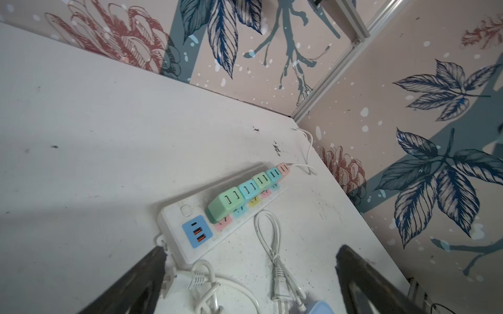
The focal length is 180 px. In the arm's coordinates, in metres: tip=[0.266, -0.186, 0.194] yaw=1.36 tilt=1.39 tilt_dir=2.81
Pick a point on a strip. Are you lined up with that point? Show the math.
Strip: at (170, 217)
Spot straight below the gripper: below the picture
Error right in the picture ≈ -0.025 m
Error up in the picture ≈ 0.094 m
Picture right, in the arm's axes = (cos(yaw), sin(yaw)) = (cos(1.36), sin(1.36)) = (0.209, 0.978)
Picture up, in the arm's axes = (-sin(yaw), cos(yaw)) = (-0.978, 0.209)
Move = error right × picture right + error up × picture up = -0.025 × (0.209, 0.978) + 0.094 × (-0.978, 0.209) = (-0.097, -0.005) m
Goal = tip + move = (0.266, -0.186) + (-0.097, -0.005) = (0.169, -0.191) m
Distance to move = √((-0.097)² + (-0.005)²) = 0.097 m
Lined up (within 0.02 m)? 0.097 ≥ 0.02, so no
